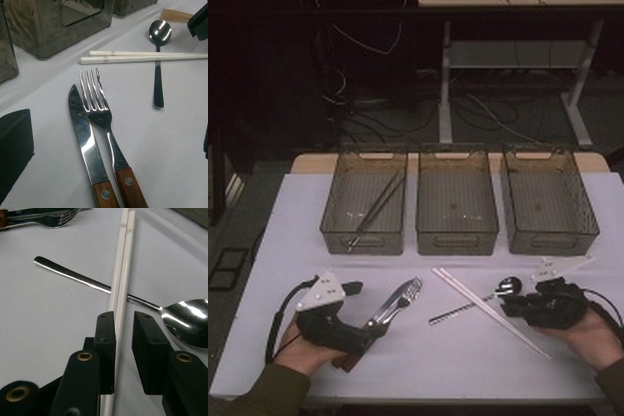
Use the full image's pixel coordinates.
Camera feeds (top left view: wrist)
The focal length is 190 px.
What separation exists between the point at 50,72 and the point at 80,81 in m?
0.037

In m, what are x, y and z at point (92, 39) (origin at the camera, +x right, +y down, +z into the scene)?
(-0.017, -0.096, 0.278)

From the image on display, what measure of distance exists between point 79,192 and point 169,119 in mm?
112

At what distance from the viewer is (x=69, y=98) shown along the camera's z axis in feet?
0.615

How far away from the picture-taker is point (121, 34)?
300 mm

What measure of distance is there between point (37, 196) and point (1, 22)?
146 mm

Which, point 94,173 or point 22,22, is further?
point 22,22

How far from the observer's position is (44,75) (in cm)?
21.4

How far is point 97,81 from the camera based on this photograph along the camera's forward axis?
21.6 cm

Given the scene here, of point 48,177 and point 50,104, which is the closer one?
point 48,177

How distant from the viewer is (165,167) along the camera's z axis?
0.154 metres

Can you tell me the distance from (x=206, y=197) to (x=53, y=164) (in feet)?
0.390

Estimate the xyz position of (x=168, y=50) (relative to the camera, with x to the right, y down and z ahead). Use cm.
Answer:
(9.6, -8.0, 28.1)

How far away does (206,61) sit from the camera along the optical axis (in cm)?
27.2

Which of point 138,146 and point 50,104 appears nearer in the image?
point 138,146

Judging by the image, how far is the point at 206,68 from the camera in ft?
0.857

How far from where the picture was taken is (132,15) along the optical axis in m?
0.353

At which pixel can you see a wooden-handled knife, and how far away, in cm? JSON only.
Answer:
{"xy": [85, 139], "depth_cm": 15.7}
